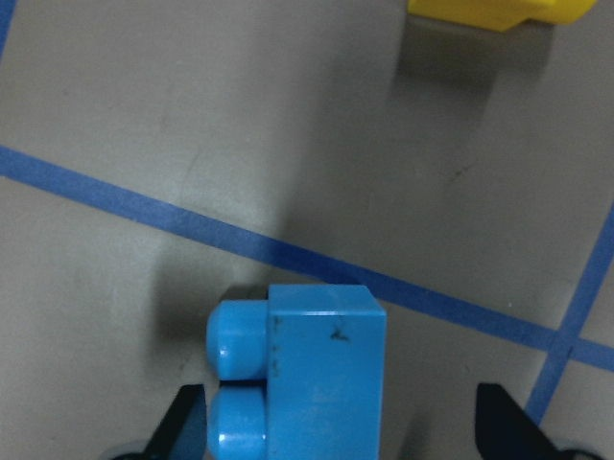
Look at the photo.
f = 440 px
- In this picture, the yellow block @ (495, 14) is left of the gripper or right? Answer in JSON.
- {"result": "right"}
